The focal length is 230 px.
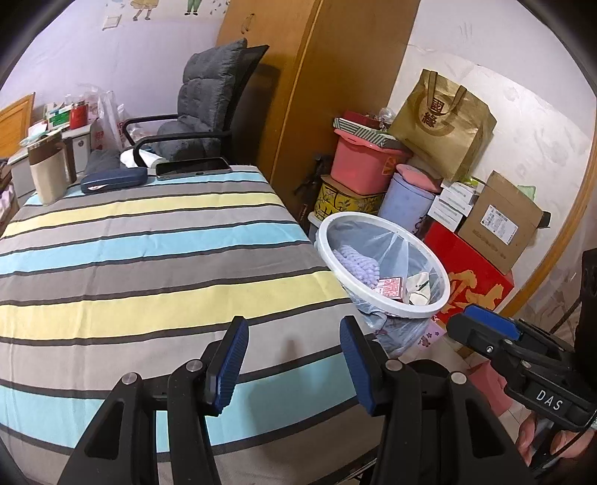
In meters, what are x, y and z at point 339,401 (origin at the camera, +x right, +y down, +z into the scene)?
(0.036, 0.116, 0.162)

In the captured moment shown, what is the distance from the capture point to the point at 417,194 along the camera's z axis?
2.273 ft

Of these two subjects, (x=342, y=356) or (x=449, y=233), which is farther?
(x=449, y=233)

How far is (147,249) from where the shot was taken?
0.770ft

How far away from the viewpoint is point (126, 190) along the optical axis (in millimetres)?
317

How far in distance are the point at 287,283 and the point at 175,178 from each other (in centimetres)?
32.2

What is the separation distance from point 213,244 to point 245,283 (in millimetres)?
75

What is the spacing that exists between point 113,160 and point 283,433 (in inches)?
31.66

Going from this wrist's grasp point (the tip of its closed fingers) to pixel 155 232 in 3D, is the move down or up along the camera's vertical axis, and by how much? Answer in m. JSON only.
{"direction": "up", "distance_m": 0.072}

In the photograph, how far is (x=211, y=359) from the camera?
0.083 m

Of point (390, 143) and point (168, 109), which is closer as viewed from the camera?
point (390, 143)

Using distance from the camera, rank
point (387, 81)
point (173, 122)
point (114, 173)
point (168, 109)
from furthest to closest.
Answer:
point (168, 109), point (387, 81), point (173, 122), point (114, 173)

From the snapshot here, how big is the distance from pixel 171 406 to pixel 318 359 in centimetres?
15.5

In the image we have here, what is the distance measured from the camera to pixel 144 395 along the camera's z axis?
0.200ft

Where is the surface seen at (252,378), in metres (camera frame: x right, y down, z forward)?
(-0.034, 0.092, 0.163)

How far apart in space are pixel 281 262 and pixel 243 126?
0.722m

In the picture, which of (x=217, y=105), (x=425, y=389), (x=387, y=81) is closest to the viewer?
(x=425, y=389)

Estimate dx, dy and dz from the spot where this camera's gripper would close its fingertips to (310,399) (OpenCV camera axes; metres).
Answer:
(0.012, 0.075, 0.029)

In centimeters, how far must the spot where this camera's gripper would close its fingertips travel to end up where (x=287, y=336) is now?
7.9

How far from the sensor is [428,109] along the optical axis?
50.0 cm

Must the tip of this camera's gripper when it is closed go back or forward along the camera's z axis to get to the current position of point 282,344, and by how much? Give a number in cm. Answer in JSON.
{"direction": "forward", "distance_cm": 6.3}

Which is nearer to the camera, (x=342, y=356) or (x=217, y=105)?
(x=342, y=356)

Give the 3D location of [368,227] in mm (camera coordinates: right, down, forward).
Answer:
(146, -69, 441)

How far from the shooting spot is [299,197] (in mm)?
913

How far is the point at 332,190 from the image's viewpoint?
0.836 m

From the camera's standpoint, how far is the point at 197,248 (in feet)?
0.848

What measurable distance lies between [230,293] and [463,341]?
0.208 meters
